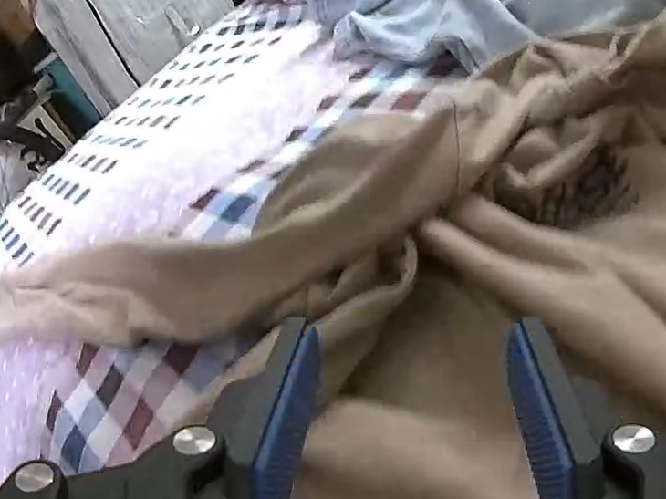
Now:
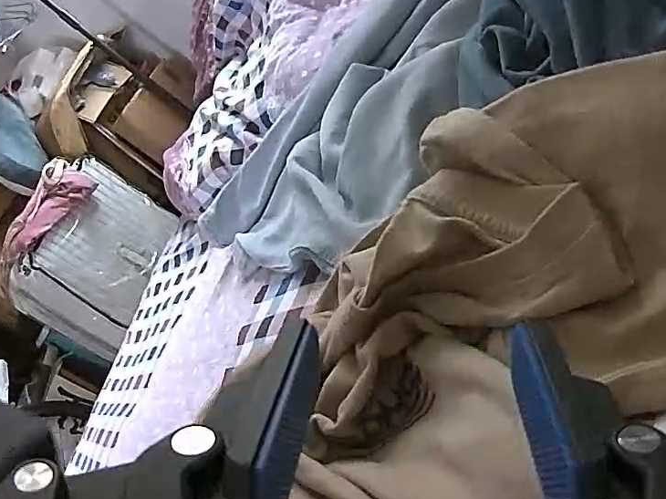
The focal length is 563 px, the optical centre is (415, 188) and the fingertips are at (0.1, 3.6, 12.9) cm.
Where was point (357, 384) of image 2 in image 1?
[567, 150]
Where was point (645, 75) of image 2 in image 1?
out of view
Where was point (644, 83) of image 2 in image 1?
out of view
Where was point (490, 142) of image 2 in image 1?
out of view
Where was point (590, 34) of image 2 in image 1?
out of view
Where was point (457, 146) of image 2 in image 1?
out of view
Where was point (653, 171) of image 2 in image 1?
out of view
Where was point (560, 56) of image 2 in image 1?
out of view
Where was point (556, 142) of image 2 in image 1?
out of view
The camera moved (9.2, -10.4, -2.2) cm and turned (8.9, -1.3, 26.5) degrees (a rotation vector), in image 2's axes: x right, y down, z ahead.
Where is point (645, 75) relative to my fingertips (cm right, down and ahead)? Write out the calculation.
Same point in image 1: out of view, so can't triangulate
Depth ≈ 20.7 cm
Right of the camera ≈ 9.1 cm
Down from the camera ≈ -4.5 cm
From the fingertips = (right, down, depth) - fingertips = (9.1, -4.5, 20.7) - (0.1, 3.6, 12.9) = (9.0, -8.1, 7.8) cm
Would the fingertips close on that exact spot? no
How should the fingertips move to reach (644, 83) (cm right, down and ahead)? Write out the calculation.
Same point in image 1: out of view, so can't triangulate
Depth ≈ 20.7 cm
Right of the camera ≈ 9.1 cm
Down from the camera ≈ -4.1 cm
From the fingertips = (right, down, depth) - fingertips = (9.1, -4.1, 20.7) - (0.1, 3.6, 12.9) = (9.0, -7.7, 7.8) cm
Would the fingertips close on that exact spot? no
